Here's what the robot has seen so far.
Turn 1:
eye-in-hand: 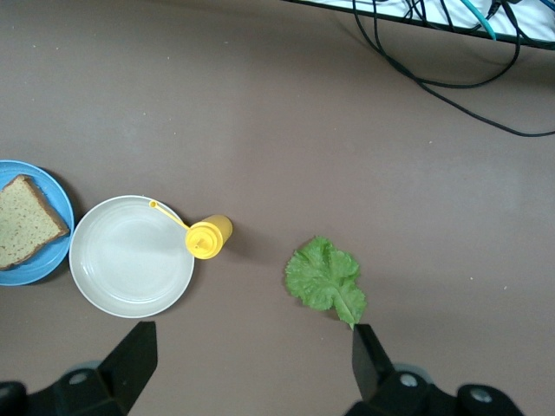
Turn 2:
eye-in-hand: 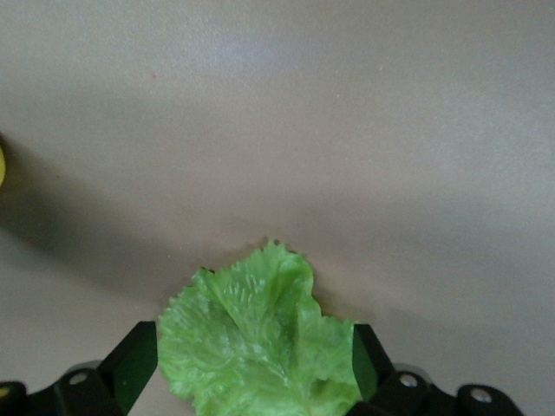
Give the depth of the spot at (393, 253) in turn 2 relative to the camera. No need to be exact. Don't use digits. Eighteen centimetres.
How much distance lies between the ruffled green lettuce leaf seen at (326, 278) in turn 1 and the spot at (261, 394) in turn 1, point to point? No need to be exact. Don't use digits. Twenty-four centimetres.
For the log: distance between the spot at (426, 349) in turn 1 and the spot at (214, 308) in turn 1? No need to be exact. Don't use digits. Thirty-eight centimetres.
